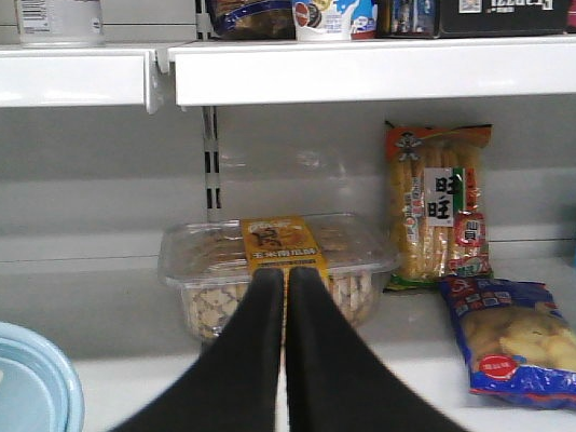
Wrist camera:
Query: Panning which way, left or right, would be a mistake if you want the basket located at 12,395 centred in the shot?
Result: right
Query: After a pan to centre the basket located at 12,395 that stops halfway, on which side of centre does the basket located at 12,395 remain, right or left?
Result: left
